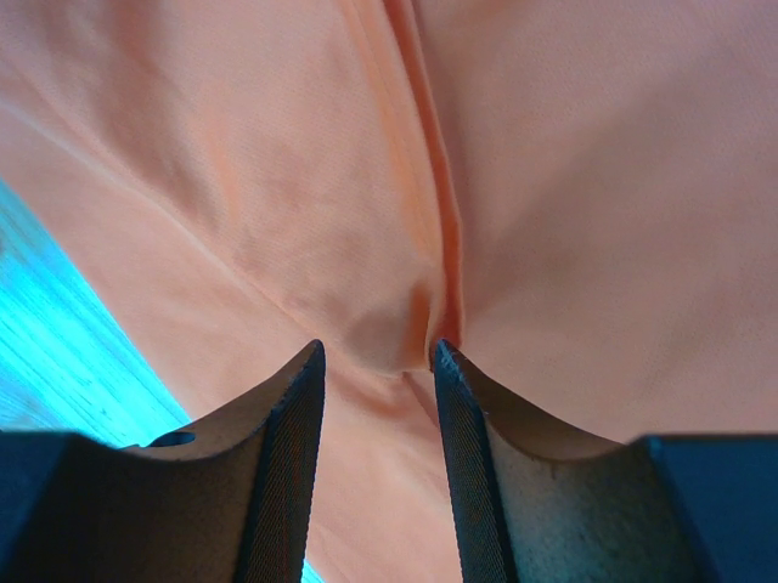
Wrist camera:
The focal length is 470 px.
Could you work out how far sideways the hand has to go to line up with the orange cloth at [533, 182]?
Answer:
Something like 47 mm to the right.
How far does the arm still need to advance before the fingertips are even with the orange cloth?
Answer:
The orange cloth: 37 mm.
